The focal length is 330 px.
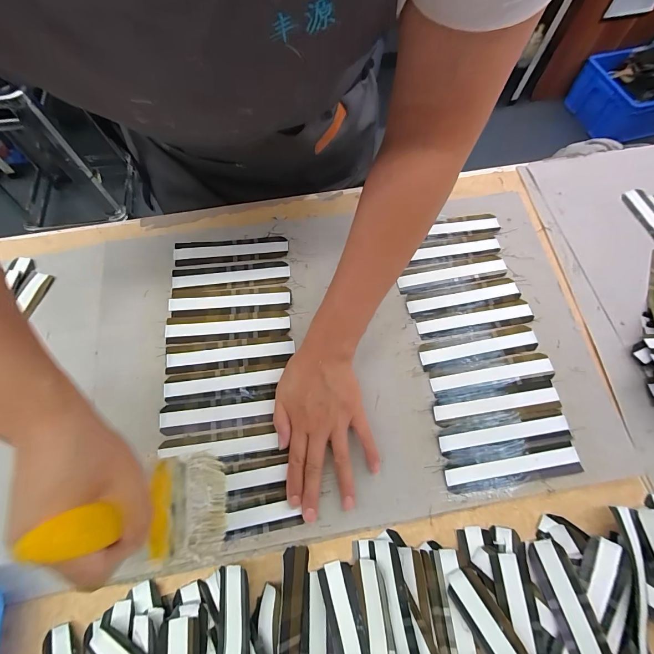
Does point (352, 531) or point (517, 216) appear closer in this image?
point (352, 531)

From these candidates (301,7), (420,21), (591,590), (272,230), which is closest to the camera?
(301,7)

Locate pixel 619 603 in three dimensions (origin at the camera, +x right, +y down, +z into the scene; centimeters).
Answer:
(24.6, 23.3, 27.5)

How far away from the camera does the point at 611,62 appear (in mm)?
1441

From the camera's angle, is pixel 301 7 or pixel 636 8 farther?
pixel 636 8

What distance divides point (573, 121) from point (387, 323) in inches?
68.87

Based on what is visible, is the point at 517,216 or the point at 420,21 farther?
the point at 517,216

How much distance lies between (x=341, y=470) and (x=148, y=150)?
0.478 m

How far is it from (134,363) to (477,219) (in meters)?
0.464

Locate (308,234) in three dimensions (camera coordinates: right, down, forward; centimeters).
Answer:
(-2.4, -12.3, 43.3)

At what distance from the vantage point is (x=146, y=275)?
399 millimetres

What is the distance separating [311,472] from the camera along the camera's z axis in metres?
0.320

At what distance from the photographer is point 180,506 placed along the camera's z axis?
0.284m

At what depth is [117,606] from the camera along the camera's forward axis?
0.284 m

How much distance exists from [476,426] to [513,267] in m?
0.206

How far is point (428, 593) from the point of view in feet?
0.951

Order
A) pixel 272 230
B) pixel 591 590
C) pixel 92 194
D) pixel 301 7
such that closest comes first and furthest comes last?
pixel 301 7, pixel 591 590, pixel 272 230, pixel 92 194

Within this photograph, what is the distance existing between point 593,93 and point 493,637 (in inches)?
76.13

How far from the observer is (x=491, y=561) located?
299 millimetres

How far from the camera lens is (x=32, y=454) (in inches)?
7.77

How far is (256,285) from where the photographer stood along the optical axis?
1.323ft

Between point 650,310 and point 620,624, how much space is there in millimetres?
328

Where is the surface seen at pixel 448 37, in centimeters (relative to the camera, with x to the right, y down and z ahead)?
(7.3, -17.4, 19.6)
